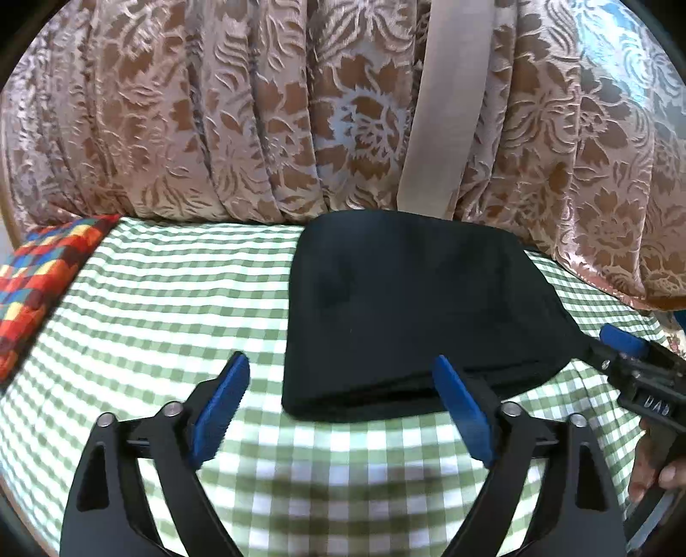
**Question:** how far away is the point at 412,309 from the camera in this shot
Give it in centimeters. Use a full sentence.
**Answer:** The z-distance from the camera to the point at 412,309 is 20.5 cm.

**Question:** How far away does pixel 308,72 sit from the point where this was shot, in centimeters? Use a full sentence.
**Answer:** In this image, the depth of pixel 308,72 is roughly 24.6 cm.

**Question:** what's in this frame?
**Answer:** A folded black cloth item lies on a green and white checked surface in front of shiny brown floral fabric, with black gripper fingers with blue pads in the foreground and part of a hand at the right.

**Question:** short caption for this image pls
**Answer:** Gripper facing folded black fabric on checked cloth

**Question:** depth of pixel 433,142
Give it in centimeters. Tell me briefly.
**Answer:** The range from the camera to pixel 433,142 is 31.3 cm.

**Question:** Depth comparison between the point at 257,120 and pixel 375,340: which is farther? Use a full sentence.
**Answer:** Between the point at 257,120 and pixel 375,340, the one lying at greater depth is the point at 257,120.

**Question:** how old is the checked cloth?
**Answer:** Can't tell its age from a photo

